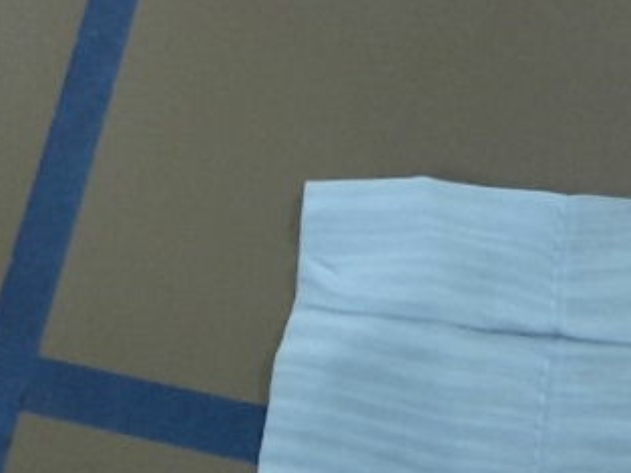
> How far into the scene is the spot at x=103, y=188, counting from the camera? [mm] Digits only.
177
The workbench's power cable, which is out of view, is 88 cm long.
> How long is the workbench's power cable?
The power cable is 88 cm long.
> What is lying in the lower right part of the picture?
It is a pale, light blue or white piece of fabric with creases across it.
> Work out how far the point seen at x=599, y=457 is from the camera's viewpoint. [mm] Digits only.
166
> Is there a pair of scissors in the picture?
No, there isn't.
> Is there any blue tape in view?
Yes, there are strips of blue tape on the brown surface.
